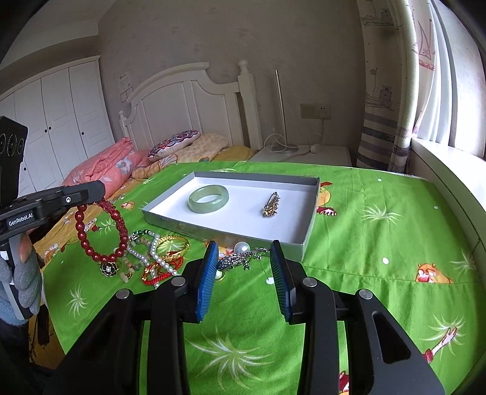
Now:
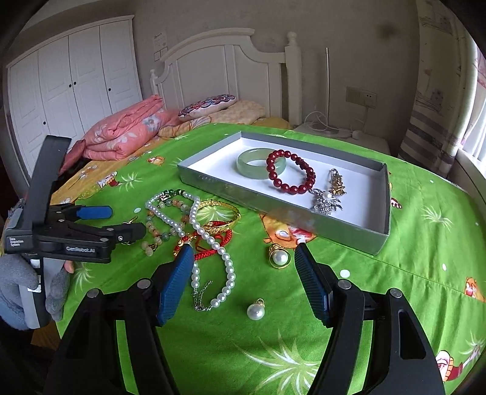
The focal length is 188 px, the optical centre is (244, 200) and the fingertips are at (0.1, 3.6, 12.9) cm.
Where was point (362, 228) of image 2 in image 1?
[284, 242]
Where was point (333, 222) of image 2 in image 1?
[260, 241]
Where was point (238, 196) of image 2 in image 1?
[188, 230]
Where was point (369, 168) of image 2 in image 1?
[306, 185]
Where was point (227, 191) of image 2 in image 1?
[180, 228]
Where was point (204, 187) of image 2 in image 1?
[164, 225]
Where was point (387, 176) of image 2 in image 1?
[319, 188]
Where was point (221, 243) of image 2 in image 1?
[175, 267]
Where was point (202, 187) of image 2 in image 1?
[163, 226]
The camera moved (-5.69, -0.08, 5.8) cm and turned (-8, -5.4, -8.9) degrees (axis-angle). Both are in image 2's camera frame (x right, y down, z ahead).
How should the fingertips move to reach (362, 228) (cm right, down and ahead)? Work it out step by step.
Match in image 1: (284, 242)
Lens distortion: too large to triangulate
Estimated depth: about 14.6 cm
Right of the camera: about 10.8 cm
Down from the camera: about 2.5 cm
Offset = (right, down, depth) - fingertips = (10.8, 2.5, 14.6) - (0.1, 3.6, 12.9) = (10.7, -1.1, 1.7) cm
Between the fingers? no
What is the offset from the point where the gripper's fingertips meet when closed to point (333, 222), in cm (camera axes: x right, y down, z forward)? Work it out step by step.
Match in image 1: (260, 241)
Lens distortion: too large to triangulate
Estimated depth: about 16.3 cm
Right of the camera: about 8.4 cm
Down from the camera: about 2.1 cm
Offset = (right, down, depth) - fingertips = (8.4, 2.1, 16.3) - (0.1, 3.6, 12.9) = (8.3, -1.5, 3.4) cm
Between the fingers? no
